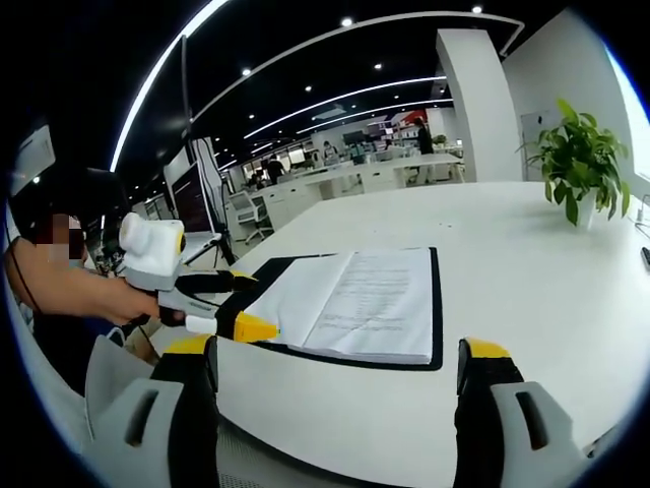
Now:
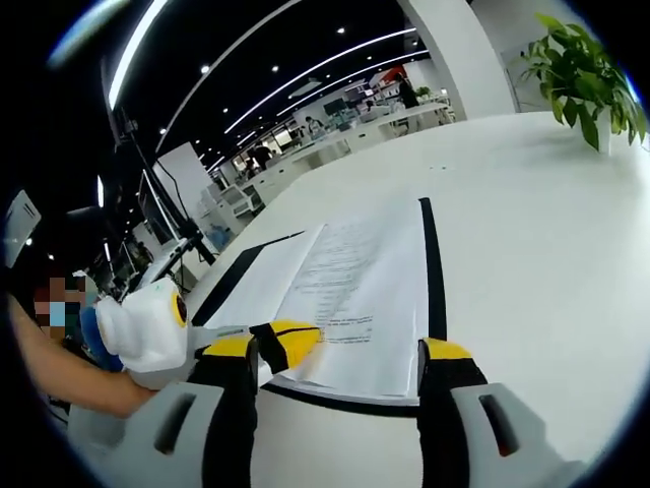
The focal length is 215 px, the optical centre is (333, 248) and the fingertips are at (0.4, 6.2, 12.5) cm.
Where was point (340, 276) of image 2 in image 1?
[373, 288]
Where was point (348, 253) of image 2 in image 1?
[378, 275]
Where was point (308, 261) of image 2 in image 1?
[345, 276]
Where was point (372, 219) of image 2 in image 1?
[394, 255]
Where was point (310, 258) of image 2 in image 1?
[346, 275]
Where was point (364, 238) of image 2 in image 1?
[389, 267]
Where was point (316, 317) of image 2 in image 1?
[356, 312]
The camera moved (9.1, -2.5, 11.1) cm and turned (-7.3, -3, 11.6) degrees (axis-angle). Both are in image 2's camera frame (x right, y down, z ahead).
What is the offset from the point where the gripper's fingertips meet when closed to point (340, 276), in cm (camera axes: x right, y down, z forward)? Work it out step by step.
In image 1: (373, 288)
Lens distortion: small
Corrected for the turn = (373, 288) rotated by (7.3, 3, -11.6) degrees = (389, 251)
Disparity in x = 389 - 340 = 49 px
Pixels from centre = 389 - 333 = 56 px
Depth = (focal length × move right - pixels from centre × move ahead) / disparity = (215 × 9.1 - 56 × 11.1) / 49 = (1956.5 - 621.6) / 49 = 1334.9 / 49 = 27.2 cm
Right of the camera = (x - centre x) × depth / focal length = (340 - 333) × 27.2 / 215 = 0.9 cm
Down from the camera = (y - centre y) × depth / focal length = (276 - 248) × 27.2 / 215 = 3.5 cm
Offset = (right, down, depth) - fingertips = (0.9, 3.5, 27.2) - (0.4, 6.2, 12.5) = (0.5, -2.7, 14.7) cm
Is that point where the fingertips would close? no
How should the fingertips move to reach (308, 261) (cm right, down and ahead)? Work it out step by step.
In image 1: (345, 276)
Lens distortion: small
Corrected for the turn = (345, 276) rotated by (7.3, 3, -11.6) degrees = (359, 245)
Disparity in x = 359 - 308 = 51 px
Pixels from centre = 359 - 333 = 26 px
Depth = (focal length × move right - pixels from centre × move ahead) / disparity = (215 × 9.1 - 26 × 11.1) / 51 = (1956.5 - 288.6) / 51 = 1667.9 / 51 = 32.7 cm
Right of the camera ≈ -3.9 cm
Down from the camera ≈ 2.1 cm
Offset = (right, down, depth) - fingertips = (-3.9, 2.1, 32.7) - (0.4, 6.2, 12.5) = (-4.3, -4.1, 20.2) cm
Is that point where the fingertips would close? no
